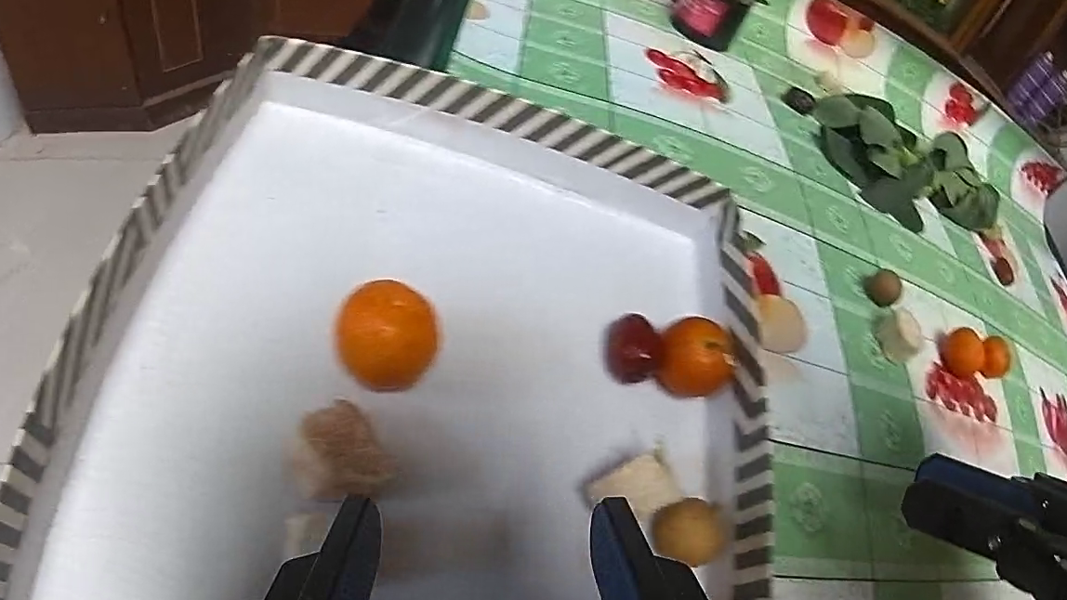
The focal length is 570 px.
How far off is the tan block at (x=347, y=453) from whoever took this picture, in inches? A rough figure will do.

6

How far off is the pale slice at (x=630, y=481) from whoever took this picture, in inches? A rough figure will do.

7

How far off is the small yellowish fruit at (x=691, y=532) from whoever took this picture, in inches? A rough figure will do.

7

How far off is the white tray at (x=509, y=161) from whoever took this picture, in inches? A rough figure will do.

10

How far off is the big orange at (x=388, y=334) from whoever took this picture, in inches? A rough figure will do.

7

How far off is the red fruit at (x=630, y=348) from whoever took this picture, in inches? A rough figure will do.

8

